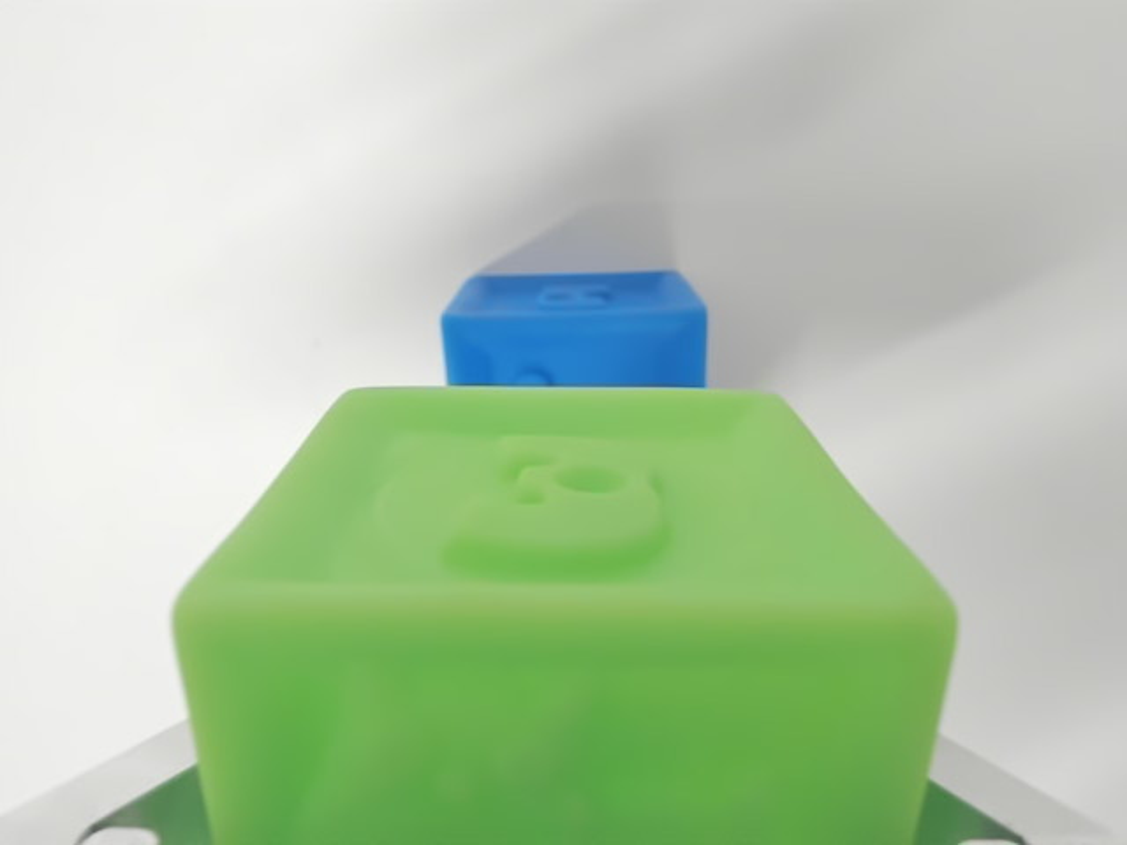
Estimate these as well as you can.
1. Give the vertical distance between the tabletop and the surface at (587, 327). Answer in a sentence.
Relative to the tabletop, the height of the surface at (587, 327) is 5.0 cm.
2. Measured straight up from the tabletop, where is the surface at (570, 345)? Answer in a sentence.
Relative to the tabletop, the height of the surface at (570, 345) is 5.0 cm.
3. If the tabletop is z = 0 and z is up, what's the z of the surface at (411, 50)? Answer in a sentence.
The surface at (411, 50) is 0.0 cm above the tabletop.
